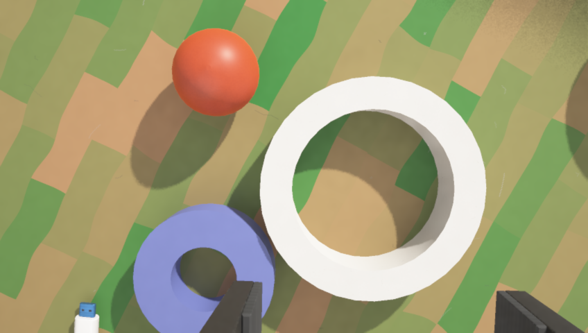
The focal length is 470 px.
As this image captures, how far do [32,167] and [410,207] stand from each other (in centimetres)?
19.6

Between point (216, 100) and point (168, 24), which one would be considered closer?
point (216, 100)

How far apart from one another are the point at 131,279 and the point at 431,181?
0.165 m

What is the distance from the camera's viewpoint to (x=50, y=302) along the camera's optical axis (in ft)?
0.806

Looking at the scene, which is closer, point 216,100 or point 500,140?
point 216,100

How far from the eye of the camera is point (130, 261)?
244 millimetres

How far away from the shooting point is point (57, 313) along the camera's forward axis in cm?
24.6

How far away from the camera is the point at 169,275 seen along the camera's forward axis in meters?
0.226

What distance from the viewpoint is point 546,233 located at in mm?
245

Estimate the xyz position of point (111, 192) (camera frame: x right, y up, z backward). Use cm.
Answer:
(-9.4, -1.3, -24.1)

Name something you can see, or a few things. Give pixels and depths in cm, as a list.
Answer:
- ball (215, 72): 19.7 cm

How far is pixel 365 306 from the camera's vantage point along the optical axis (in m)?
0.247

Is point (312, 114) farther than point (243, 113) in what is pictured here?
No

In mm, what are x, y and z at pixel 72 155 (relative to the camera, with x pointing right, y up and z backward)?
(-113, 5, -239)

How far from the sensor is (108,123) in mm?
238

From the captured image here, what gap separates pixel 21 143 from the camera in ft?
0.783

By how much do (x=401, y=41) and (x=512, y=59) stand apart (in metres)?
0.057
